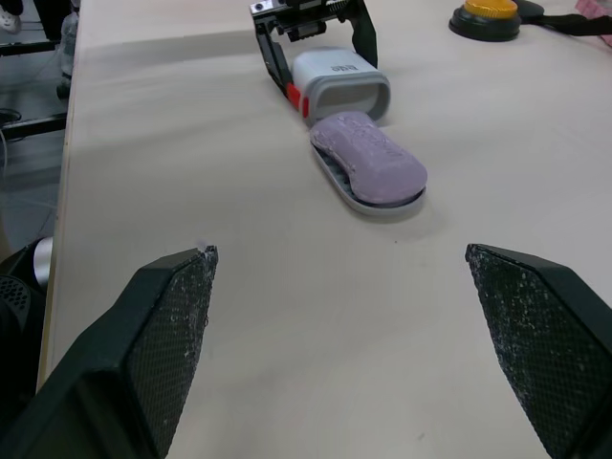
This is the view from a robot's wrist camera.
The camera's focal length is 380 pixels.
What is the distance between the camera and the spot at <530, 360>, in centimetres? Roughly 7.6 centimetres
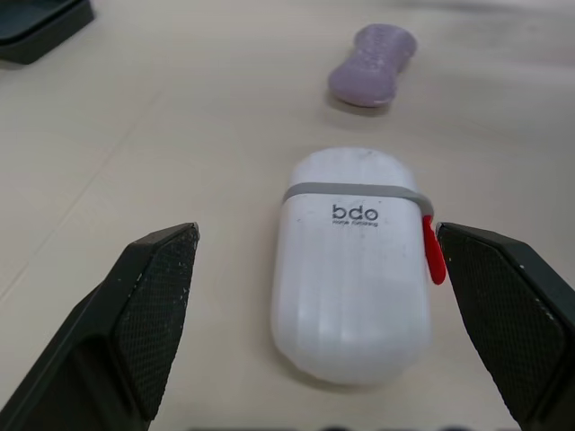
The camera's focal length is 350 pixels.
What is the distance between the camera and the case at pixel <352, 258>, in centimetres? Roughly 13.3 centimetres
